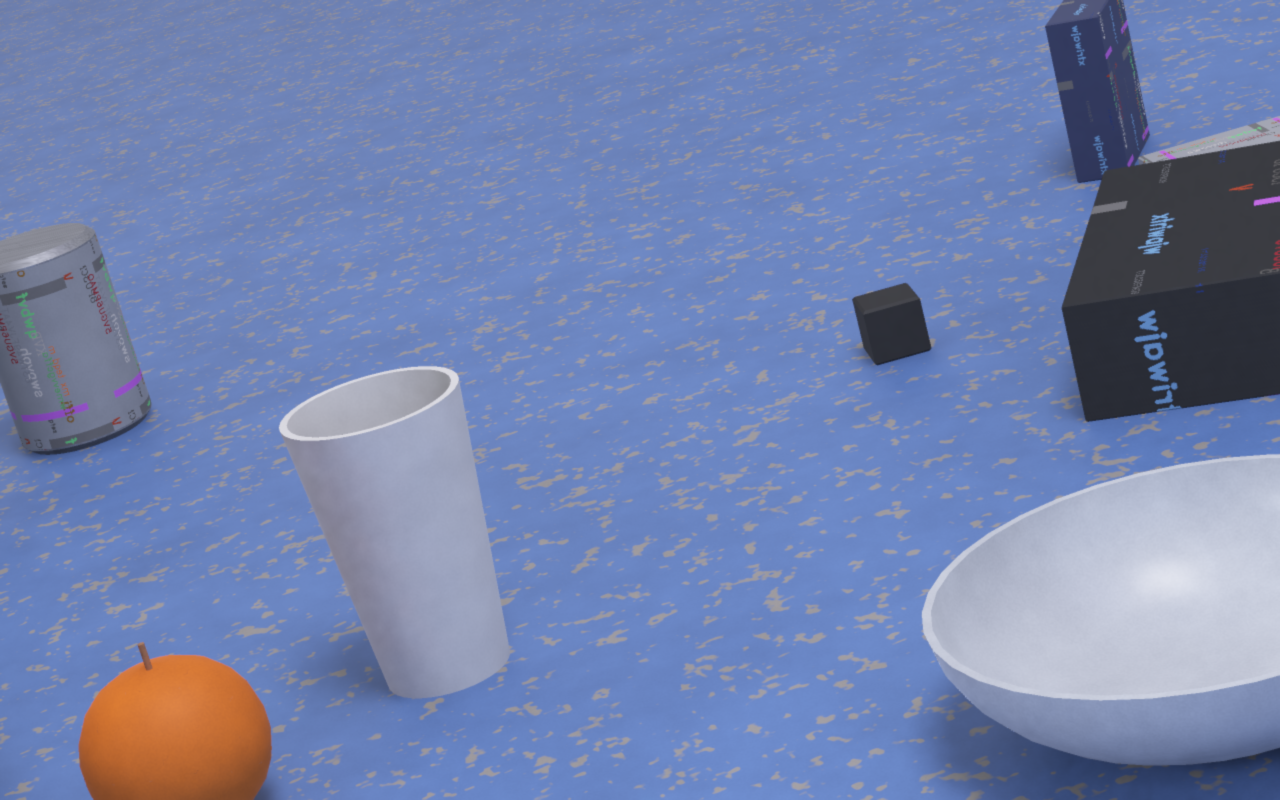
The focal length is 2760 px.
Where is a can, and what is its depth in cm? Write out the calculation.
Pixel: (65, 343)
Edges: (23, 233), (93, 445)
Apparent size = sqrt((93 - 23)**2 + (445 - 233)**2) = 223 px
Real size ~ 12.2 cm
Depth = focal length * real size / apparent size = 2760 * 12.2 / 223 = 151.0 cm
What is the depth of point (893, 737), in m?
0.935
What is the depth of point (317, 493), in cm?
103.9
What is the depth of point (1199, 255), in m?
1.160
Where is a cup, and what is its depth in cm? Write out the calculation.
Pixel: (405, 524)
Edges: (358, 379), (485, 678)
Apparent size = sqrt((485 - 358)**2 + (678 - 379)**2) = 325 px
Real size ~ 12.7 cm
Depth = focal length * real size / apparent size = 2760 * 12.7 / 325 = 107.9 cm
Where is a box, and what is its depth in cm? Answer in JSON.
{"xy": [1097, 85], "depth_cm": 146.7}
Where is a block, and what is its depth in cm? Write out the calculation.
Pixel: (891, 323)
Edges: (882, 289), (901, 358)
Apparent size = sqrt((901 - 882)**2 + (358 - 289)**2) = 72 px
Real size ~ 3.4 cm
Depth = focal length * real size / apparent size = 2760 * 3.4 / 72 = 130.3 cm
